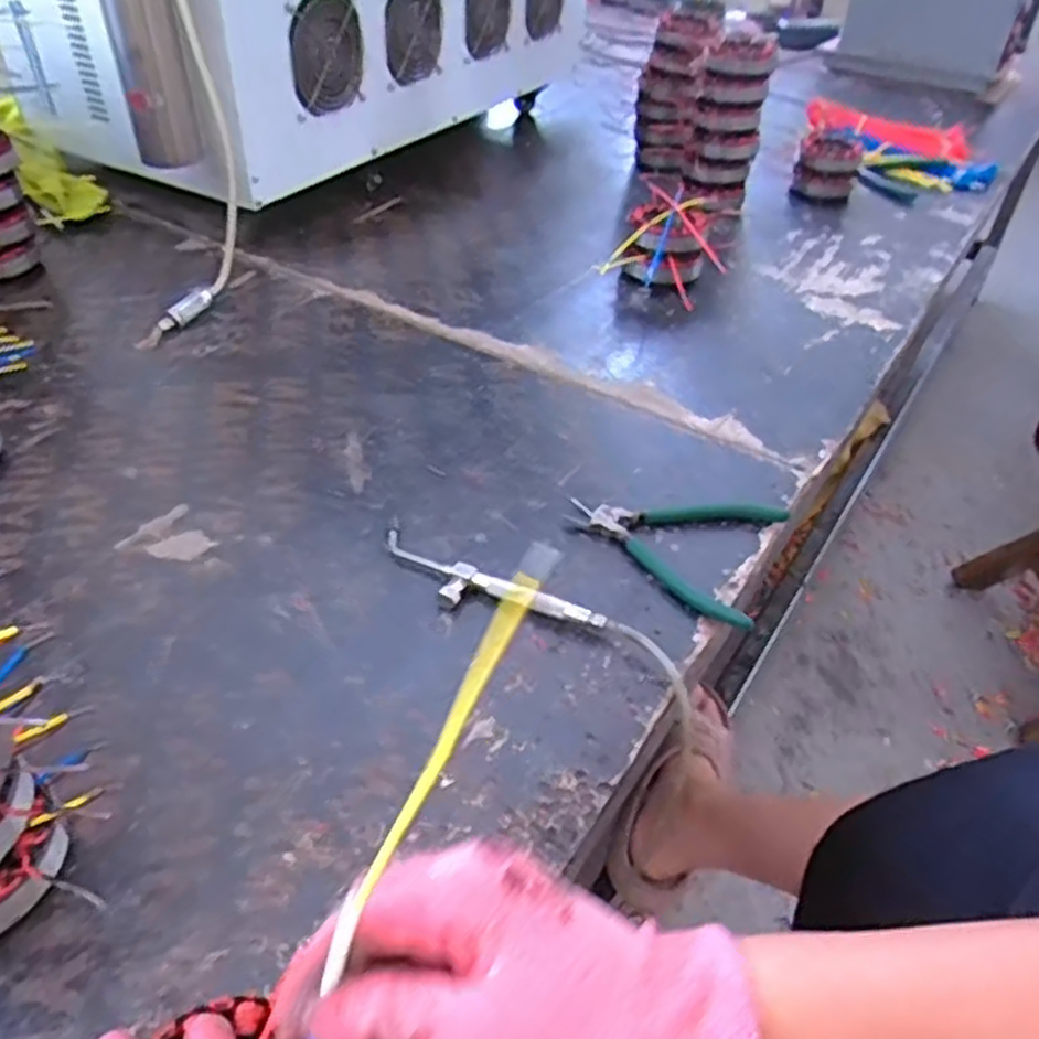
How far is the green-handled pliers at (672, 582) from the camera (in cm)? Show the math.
Edges: (571, 498), (753, 627)
Real size across the line of sight ~ 15.5 cm
Size in pixels = sqrt((753 - 571)**2 + (627 - 498)**2) = 223 px
Focal length ~ 830 px
Distance from the camera = focal length * real size / size in pixels = 830 * 15.5 / 223 = 57.7 cm
